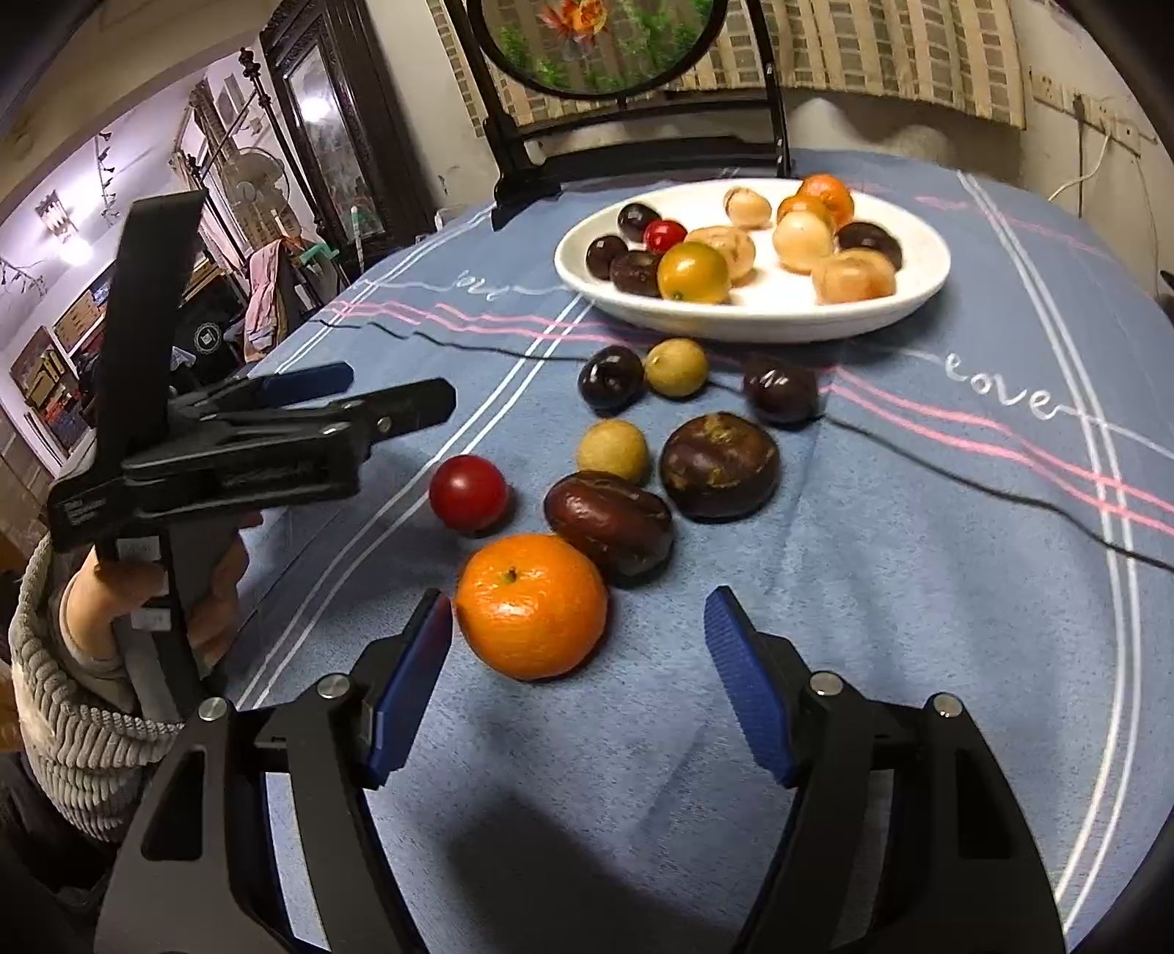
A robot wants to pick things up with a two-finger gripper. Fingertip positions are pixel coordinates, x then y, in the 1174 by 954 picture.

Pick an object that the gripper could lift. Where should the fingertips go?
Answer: [[422, 542], [528, 467]]

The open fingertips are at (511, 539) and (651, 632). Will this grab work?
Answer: Yes

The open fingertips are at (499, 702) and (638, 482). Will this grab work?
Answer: Yes

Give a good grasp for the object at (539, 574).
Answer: [[472, 677], [661, 490]]

